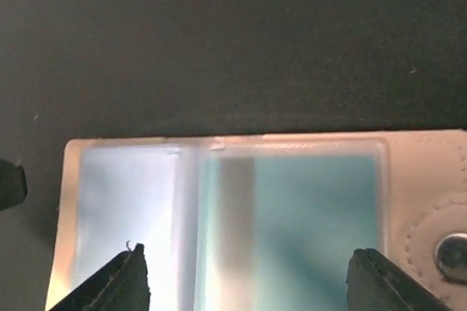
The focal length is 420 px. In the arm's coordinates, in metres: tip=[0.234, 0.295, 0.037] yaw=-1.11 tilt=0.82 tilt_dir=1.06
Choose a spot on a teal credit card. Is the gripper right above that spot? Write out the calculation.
Teal credit card: pixel (284, 219)
Spot straight below the gripper: (295, 260)
Offset right in the image ~ -0.003 m
Offset up in the image ~ 0.012 m
Image right, in the arm's axes = (cos(yaw), sin(yaw)) = (cos(-1.11), sin(-1.11)) = (0.445, -0.896)
Image up, in the arm's axes = (-sin(yaw), cos(yaw)) = (0.896, 0.445)
Move = offset right * image right + offset up * image up = -0.003 * (0.445, -0.896) + 0.012 * (0.896, 0.445) = (0.009, 0.008) m
Target = tip + move = (0.234, 0.295) + (0.009, 0.008) = (0.243, 0.303) m
Length of the move = sqrt(0.009**2 + 0.008**2) = 0.012 m
Lined up (within 0.02 m)? 0.012 < 0.02, so yes
